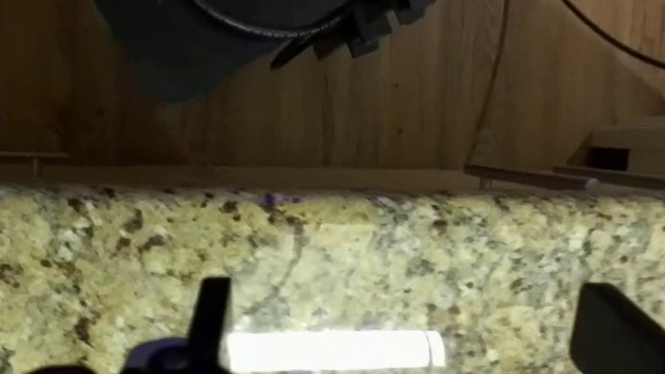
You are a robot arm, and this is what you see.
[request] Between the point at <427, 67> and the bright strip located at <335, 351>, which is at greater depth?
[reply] the point at <427, 67>
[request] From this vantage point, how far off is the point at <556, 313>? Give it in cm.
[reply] approximately 33.4cm
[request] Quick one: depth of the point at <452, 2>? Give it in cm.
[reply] approximately 122.3cm
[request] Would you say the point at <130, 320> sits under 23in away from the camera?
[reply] yes
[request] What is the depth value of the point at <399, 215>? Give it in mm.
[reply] approximately 310mm
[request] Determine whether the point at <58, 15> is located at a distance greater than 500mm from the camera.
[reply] yes
